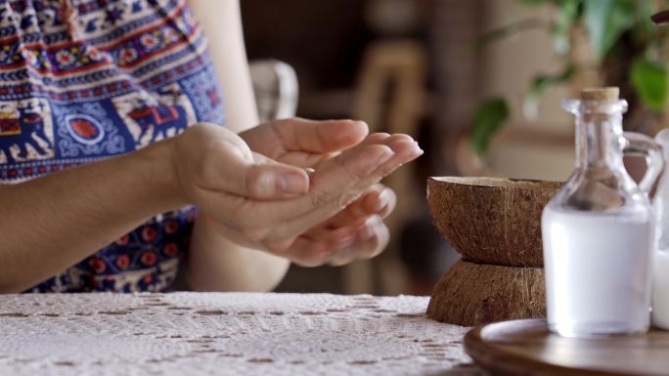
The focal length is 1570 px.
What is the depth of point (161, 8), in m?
1.74
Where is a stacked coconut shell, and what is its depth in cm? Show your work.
Location: (490, 248)
Edges: (488, 320), (492, 178)
Size in pixels = √((492 − 488)² + (320 − 178)²) = 142 px
Real size ≈ 11.0 cm
Depth = focal length × real size ÷ size in pixels = 1570 × 11.0 ÷ 142 = 121.6 cm
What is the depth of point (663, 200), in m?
1.14
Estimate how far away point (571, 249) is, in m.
1.07
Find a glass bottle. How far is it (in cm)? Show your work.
Location: (601, 227)
Edges: (595, 334), (610, 88)
Size in pixels = √((610 − 595)² + (334 − 88)²) = 246 px
Real size ≈ 17.0 cm
Depth = focal length × real size ÷ size in pixels = 1570 × 17.0 ÷ 246 = 108.5 cm
